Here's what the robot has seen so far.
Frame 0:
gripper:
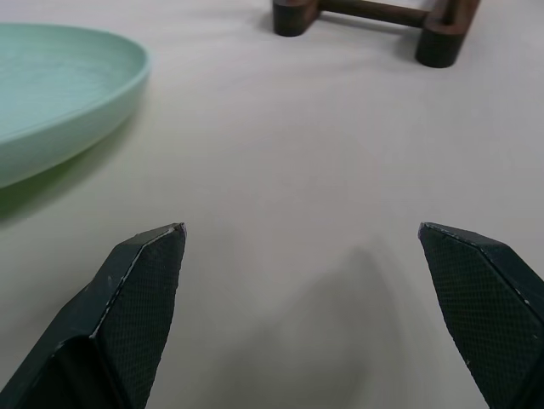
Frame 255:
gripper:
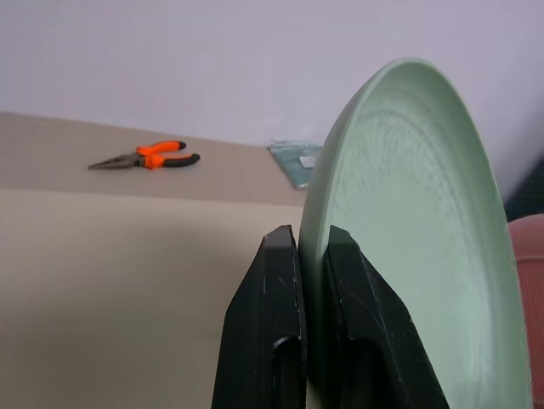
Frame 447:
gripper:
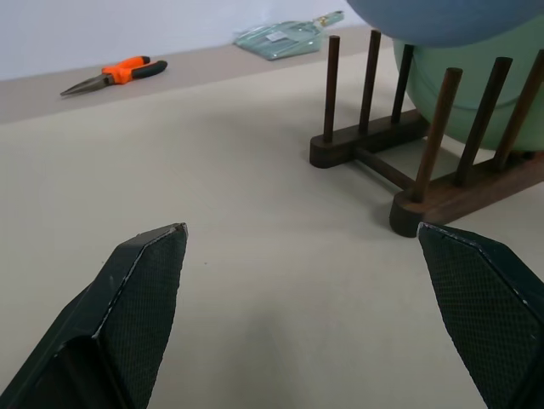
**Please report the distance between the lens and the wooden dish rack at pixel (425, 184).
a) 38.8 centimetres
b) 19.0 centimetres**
b) 19.0 centimetres

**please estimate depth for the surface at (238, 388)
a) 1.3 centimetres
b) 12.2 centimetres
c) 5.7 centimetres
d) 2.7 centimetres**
b) 12.2 centimetres

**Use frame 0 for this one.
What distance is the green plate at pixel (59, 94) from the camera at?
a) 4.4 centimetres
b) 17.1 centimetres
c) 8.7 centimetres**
b) 17.1 centimetres

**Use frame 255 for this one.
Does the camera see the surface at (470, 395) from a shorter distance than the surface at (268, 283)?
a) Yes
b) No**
b) No

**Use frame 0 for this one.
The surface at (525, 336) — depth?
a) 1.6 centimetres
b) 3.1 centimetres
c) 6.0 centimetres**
c) 6.0 centimetres

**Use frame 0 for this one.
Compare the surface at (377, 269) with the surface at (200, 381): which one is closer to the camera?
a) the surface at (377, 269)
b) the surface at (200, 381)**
b) the surface at (200, 381)

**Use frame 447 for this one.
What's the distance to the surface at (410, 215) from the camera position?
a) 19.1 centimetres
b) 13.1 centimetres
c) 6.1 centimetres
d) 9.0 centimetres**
a) 19.1 centimetres

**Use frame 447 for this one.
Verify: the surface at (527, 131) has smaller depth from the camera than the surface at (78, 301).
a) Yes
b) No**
b) No

